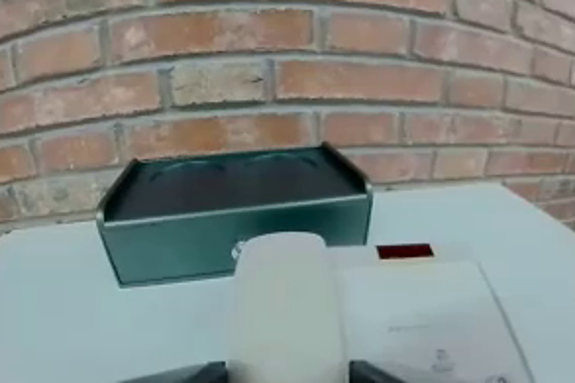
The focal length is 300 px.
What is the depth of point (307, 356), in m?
0.11
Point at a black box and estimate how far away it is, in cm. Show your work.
Location: (234, 213)
Edge pixels: (99, 226), (372, 198)
Size in the image = √((372 - 99)² + (226 - 198)²) = 274 px
True size ≈ 24.3 cm
Distance from the camera = focal length × true size / size in the image = 300 × 24.3 / 274 = 26.6 cm
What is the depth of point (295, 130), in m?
0.37
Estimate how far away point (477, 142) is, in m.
0.43
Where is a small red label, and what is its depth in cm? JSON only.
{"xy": [405, 252], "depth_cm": 18.4}
